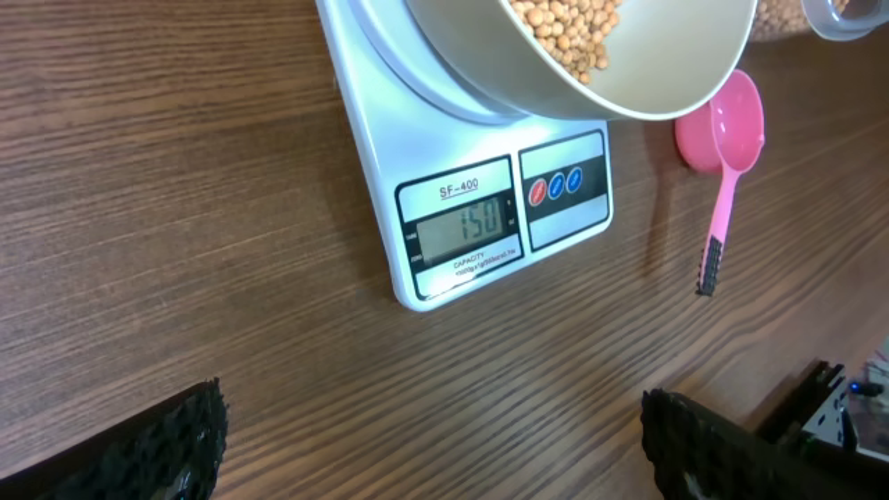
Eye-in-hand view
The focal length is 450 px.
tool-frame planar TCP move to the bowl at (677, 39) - 11cm right, 7cm up
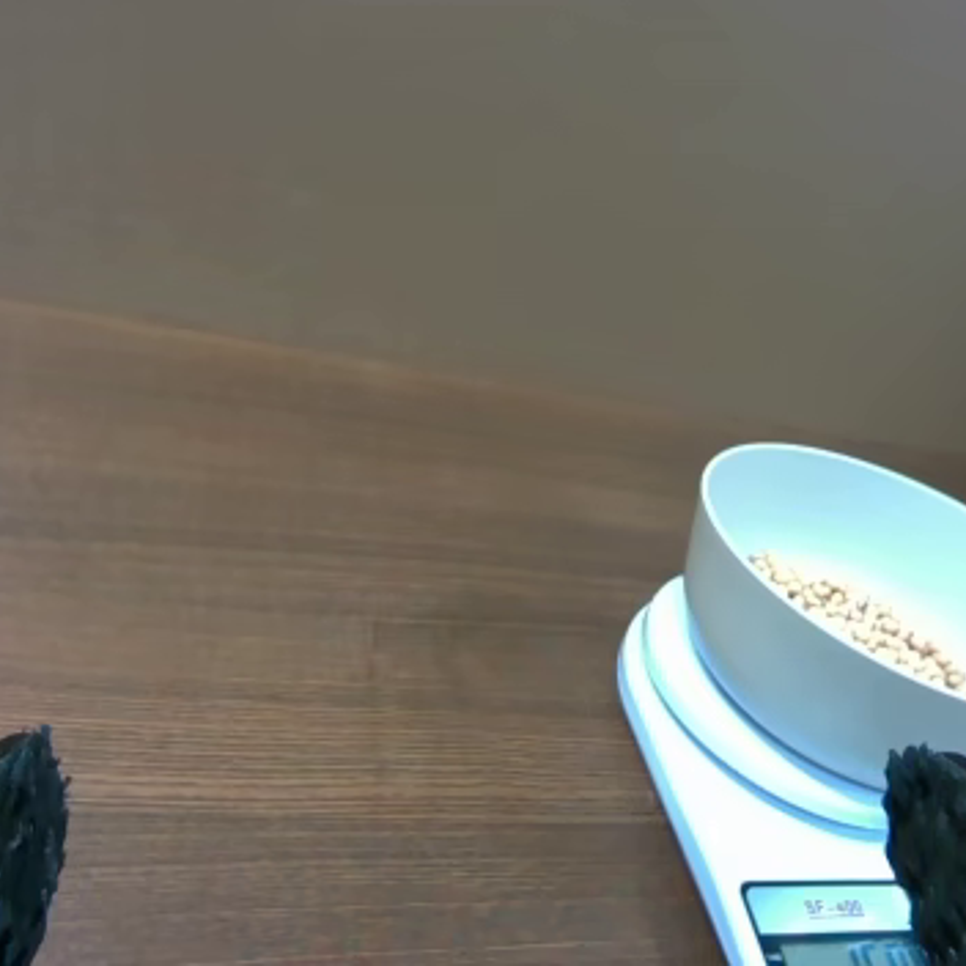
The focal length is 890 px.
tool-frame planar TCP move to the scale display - 11cm right, 18cm down
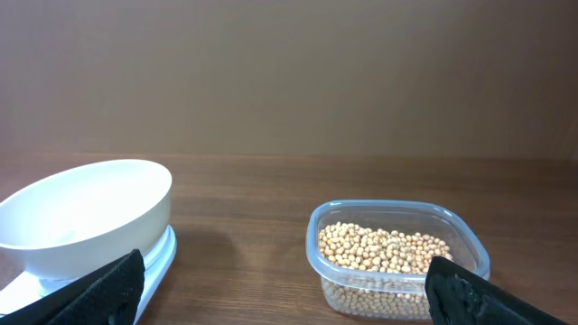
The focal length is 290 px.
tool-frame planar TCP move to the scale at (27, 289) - 27cm left, 17cm down
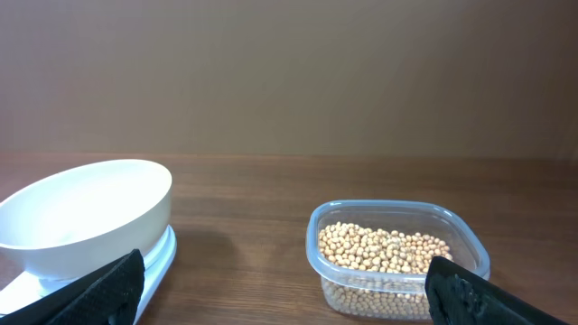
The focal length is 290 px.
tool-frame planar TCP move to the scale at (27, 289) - 27cm left, 17cm down
